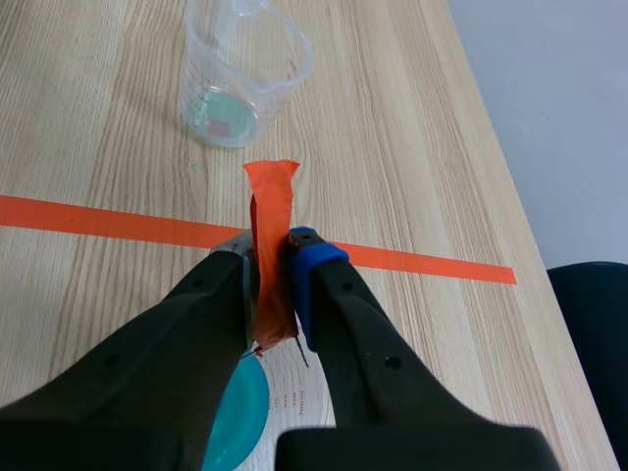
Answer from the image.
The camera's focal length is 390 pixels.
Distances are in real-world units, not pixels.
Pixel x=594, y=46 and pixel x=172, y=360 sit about 91.0 centimeters from each other.
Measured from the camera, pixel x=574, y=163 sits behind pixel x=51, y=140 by 60.0 centimeters.
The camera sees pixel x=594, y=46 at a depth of 70.4 centimeters.
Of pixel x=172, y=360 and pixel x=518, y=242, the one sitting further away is pixel x=518, y=242.
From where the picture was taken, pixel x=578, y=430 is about 36.6 centimeters away.
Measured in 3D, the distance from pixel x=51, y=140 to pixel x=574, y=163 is 97.3 centimeters.
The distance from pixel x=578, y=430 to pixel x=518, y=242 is 20.1 centimeters.
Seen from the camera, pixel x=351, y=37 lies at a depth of 48.6 centimeters.
